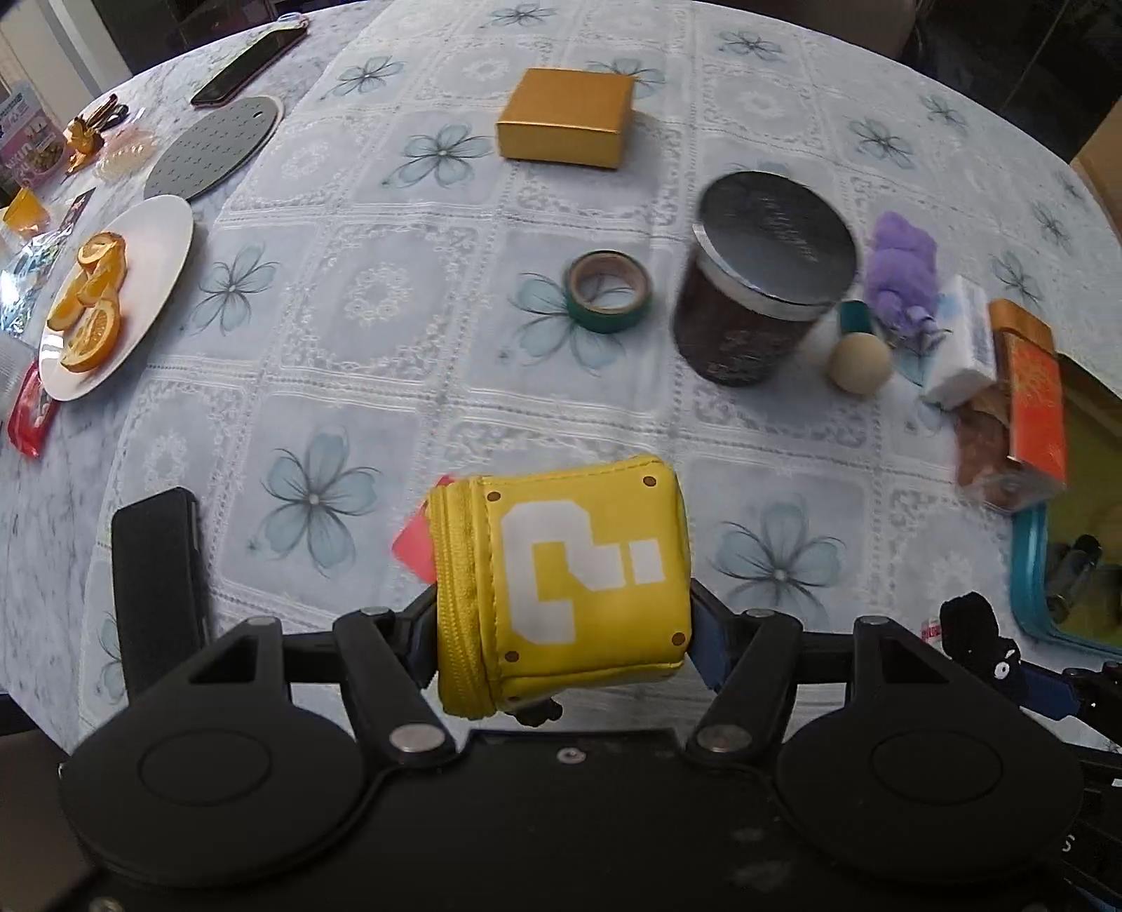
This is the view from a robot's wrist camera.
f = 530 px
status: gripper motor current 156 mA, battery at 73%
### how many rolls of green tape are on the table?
just one

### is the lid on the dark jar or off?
the lid is on the jar.

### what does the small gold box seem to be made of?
it looks like it's made of cardboard.

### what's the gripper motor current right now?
156 mA

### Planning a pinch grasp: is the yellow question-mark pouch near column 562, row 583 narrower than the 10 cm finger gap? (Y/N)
Y.

